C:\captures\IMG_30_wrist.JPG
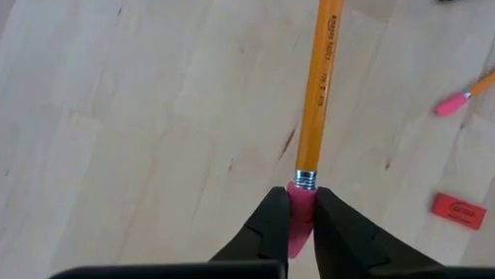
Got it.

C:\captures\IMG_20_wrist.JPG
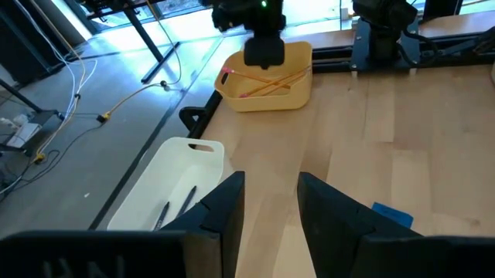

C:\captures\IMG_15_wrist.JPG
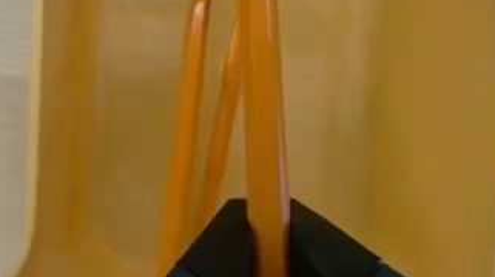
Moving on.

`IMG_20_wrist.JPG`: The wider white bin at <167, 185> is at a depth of 19.0 in.
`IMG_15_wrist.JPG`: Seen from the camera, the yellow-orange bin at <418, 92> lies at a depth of 7.2 in.
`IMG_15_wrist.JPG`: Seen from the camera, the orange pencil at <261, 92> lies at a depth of 3.7 in.
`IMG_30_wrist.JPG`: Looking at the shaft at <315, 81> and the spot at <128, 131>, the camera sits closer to the shaft at <315, 81>.
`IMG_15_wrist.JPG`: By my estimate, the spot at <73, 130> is 7.6 in from the camera.
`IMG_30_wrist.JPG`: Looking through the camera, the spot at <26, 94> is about 10.5 in away.
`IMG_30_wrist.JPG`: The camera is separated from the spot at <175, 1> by 10.5 in.
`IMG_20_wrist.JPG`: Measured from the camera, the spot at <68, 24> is 153.8 in away.
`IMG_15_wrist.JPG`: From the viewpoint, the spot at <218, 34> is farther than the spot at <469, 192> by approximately 1.8 in.
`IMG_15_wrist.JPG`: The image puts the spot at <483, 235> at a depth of 6.0 in.
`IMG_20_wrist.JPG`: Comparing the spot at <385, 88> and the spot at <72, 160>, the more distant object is the spot at <72, 160>.
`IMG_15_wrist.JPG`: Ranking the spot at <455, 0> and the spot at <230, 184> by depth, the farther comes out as the spot at <230, 184>.
